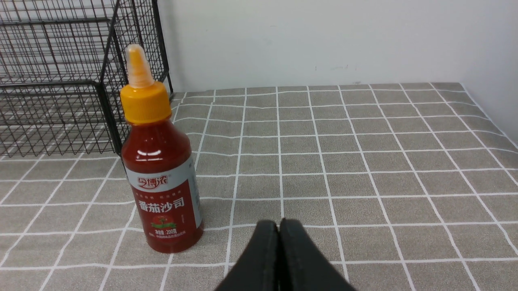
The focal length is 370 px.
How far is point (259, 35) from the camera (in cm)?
54.6
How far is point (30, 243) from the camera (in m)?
0.337
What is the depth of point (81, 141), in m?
0.478
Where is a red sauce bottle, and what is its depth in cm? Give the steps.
Position in the image: (157, 152)
Edges: (121, 157), (188, 138)
Size in pixels = sqrt((188 - 121)^2 + (157 - 138)^2) = 70 px
Physical size ≈ 5.1 cm
Depth = focal length * physical size / size in pixels = 370 * 5.1 / 70 = 27.0 cm
